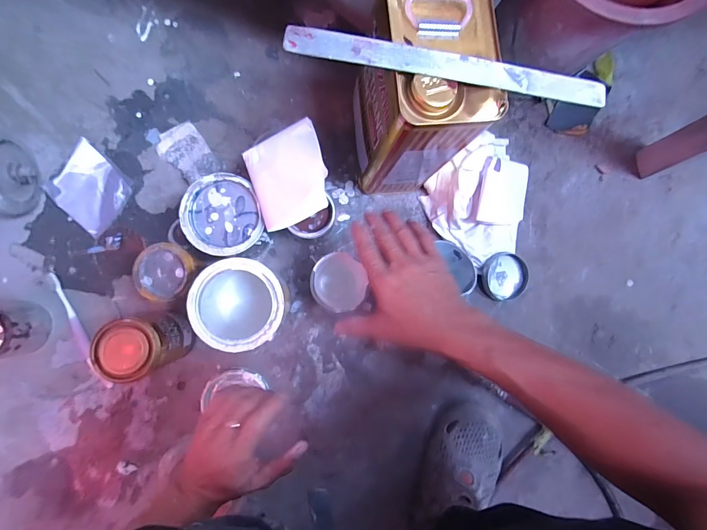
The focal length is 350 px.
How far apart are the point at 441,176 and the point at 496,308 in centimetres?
23.7

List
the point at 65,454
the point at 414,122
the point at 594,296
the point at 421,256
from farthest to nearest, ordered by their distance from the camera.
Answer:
the point at 594,296
the point at 65,454
the point at 421,256
the point at 414,122

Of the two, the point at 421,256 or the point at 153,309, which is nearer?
the point at 421,256

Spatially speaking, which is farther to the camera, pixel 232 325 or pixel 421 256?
pixel 232 325

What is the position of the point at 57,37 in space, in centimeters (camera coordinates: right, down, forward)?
(-44.8, -34.5, 53.7)

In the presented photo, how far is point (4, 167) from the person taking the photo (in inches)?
17.92

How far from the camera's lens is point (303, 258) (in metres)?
0.558

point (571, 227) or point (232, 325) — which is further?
point (571, 227)

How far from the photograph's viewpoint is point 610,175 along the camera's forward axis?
0.639 metres

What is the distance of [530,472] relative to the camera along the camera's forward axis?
1.904 ft

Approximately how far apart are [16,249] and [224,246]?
1.108ft

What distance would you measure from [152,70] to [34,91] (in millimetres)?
170

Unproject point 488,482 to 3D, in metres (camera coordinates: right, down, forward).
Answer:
(0.201, 0.324, 0.527)

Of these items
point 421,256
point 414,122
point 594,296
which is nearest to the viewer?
point 414,122

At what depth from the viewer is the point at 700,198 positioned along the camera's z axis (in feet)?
2.171

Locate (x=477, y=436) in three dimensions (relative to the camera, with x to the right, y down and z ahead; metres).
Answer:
(0.184, 0.254, 0.526)

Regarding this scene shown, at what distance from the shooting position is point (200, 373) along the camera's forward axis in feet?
1.737

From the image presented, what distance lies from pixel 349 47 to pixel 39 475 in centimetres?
67.9

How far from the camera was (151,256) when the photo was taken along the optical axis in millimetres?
463

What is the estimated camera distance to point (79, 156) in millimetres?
510

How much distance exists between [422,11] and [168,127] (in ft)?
1.336

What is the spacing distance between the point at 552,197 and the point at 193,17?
26.12 inches

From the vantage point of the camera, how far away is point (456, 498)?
19.19 inches
